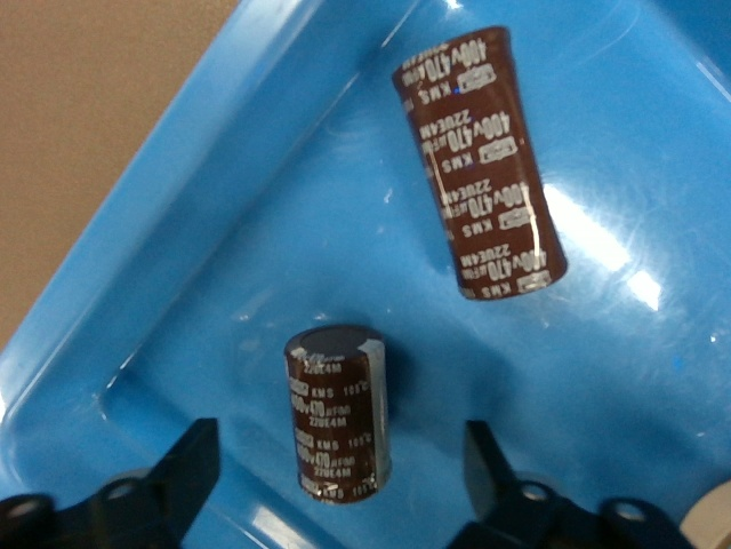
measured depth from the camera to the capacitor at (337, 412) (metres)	0.121
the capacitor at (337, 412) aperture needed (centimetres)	2.7
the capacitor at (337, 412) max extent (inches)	2.1
